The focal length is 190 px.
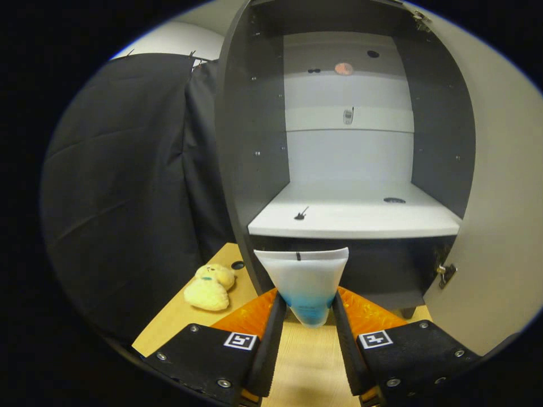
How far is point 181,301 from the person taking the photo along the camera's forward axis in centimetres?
42.7

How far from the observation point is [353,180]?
17.48 inches

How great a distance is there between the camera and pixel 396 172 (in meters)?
0.40

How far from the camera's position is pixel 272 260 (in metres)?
0.09

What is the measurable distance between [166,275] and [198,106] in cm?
97.3

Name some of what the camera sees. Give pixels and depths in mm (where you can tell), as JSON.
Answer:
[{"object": "cabinet door", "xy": [510, 192]}, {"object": "higher white shelf", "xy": [349, 118], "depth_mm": 390}, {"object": "dark cabinet", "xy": [250, 141], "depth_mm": 273}, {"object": "yellow plush toy", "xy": [209, 288], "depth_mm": 401}, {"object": "wooden table", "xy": [306, 362]}, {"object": "white squeeze tube", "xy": [306, 277], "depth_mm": 90}]

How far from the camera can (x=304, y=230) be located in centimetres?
24.0

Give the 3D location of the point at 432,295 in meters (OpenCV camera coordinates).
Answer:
(0.271, 0.189, 0.190)

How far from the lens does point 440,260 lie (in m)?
0.20

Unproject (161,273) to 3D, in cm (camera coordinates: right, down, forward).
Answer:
(-57.5, 37.9, 74.3)

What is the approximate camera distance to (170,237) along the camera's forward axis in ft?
2.64

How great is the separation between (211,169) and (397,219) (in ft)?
2.64

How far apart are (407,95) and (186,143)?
0.94 meters

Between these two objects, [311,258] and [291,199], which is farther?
[291,199]

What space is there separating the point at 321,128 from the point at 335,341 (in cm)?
57.6

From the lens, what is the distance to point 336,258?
0.268 ft

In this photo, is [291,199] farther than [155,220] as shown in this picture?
No

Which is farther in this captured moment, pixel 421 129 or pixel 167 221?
pixel 167 221
